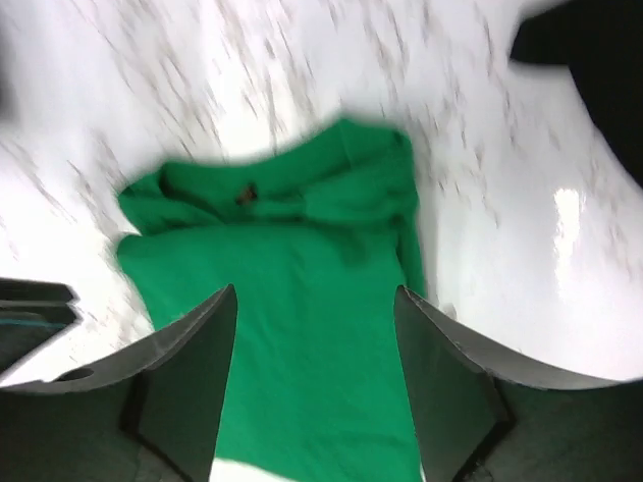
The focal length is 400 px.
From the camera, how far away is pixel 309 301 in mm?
226

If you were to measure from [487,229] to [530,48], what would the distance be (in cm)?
8.3

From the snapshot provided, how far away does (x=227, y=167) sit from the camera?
0.253 meters

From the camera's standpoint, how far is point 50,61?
11.43 inches

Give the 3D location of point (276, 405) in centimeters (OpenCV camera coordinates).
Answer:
(-3.0, 11.1, 26.8)

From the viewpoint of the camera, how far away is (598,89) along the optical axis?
0.519ft

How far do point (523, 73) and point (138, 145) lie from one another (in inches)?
9.62

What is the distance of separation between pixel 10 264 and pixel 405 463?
432 mm

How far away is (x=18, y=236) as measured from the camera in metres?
0.390

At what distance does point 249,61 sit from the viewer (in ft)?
0.739

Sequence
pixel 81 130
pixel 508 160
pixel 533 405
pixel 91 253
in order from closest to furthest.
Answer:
1. pixel 533 405
2. pixel 508 160
3. pixel 81 130
4. pixel 91 253

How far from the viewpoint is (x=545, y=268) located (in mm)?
197

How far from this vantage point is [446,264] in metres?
0.217

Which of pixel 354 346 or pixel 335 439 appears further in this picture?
pixel 335 439

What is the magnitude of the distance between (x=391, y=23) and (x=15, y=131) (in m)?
0.329

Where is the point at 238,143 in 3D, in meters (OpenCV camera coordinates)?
(-0.051, -0.060, 0.246)

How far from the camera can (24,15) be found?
28.5cm

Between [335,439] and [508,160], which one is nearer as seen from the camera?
[508,160]

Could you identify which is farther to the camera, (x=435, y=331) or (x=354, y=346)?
(x=354, y=346)

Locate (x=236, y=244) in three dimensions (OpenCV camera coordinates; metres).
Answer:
(-0.049, 0.002, 0.232)

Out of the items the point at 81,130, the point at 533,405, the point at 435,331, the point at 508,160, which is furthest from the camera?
the point at 81,130

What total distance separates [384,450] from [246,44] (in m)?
0.252

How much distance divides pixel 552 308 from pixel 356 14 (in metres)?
0.177
